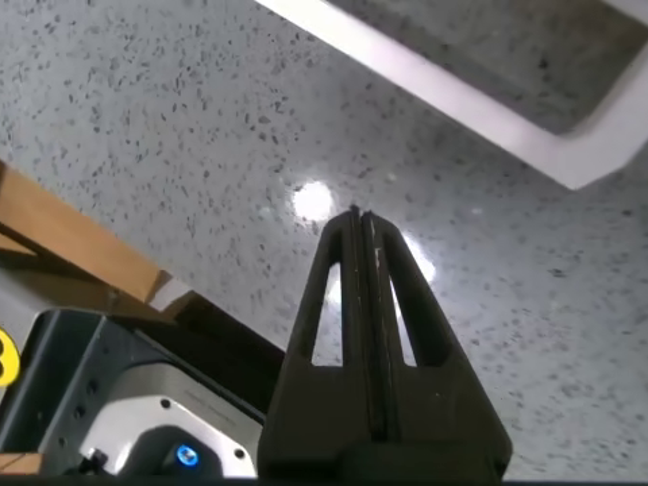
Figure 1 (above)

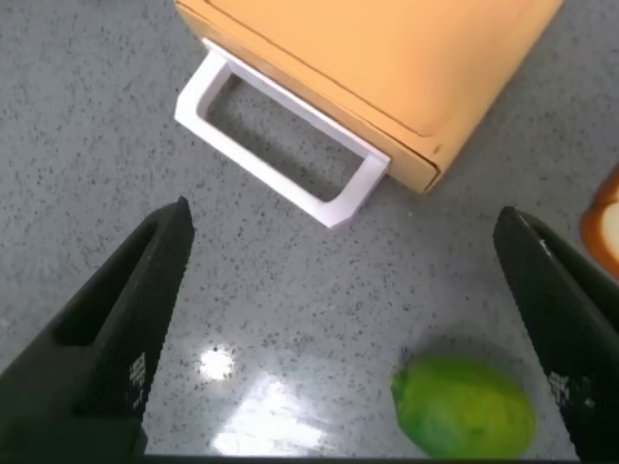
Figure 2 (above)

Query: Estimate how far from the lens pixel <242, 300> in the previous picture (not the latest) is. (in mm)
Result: Looks like 222 millimeters.
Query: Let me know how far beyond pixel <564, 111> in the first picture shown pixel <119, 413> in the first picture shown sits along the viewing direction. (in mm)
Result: My estimate is 136 millimeters.
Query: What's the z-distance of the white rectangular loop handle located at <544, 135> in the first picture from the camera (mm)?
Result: Approximately 140 millimeters.
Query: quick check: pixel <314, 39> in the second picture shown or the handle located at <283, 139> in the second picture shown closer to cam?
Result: Pixel <314, 39> in the second picture shown is closest.
